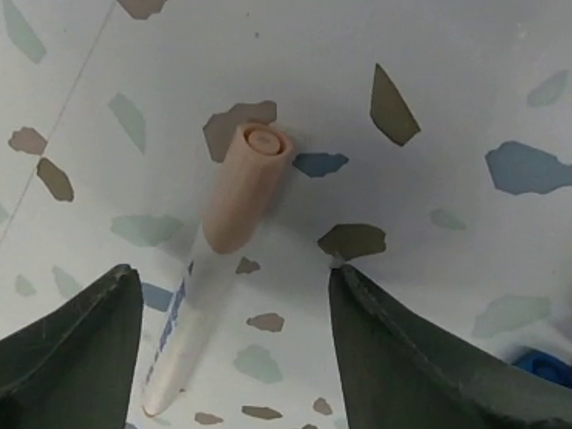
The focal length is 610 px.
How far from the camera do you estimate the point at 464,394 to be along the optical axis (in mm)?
76

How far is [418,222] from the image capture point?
0.460 feet

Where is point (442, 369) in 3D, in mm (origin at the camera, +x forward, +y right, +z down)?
(87, 22, 22)

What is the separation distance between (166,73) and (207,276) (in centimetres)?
5.4

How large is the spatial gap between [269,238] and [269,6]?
6.0 centimetres

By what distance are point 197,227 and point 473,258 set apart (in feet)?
0.219

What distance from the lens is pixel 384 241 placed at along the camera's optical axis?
0.478ft

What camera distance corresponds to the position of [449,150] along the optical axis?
12.5 cm

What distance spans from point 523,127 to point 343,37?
3.9 centimetres

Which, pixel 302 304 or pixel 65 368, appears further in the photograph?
pixel 302 304

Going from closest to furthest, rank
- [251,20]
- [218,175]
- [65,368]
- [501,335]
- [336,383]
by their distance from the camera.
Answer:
[65,368] < [251,20] < [218,175] < [501,335] < [336,383]

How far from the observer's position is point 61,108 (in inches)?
5.26

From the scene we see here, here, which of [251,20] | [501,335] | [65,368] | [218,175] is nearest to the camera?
[65,368]

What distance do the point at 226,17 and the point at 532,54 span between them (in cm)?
5.5

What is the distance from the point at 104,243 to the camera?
0.163 m

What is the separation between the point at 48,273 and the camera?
177 millimetres

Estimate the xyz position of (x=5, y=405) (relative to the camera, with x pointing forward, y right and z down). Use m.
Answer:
(0.067, -0.032, 0.022)

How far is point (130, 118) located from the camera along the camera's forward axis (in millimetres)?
133

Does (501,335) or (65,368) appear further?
(501,335)

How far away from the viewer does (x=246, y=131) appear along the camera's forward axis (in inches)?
4.97

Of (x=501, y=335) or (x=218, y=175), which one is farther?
(x=501, y=335)

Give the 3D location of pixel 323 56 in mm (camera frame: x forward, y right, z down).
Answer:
(115, 7, -30)

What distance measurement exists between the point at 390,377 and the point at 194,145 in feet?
0.218
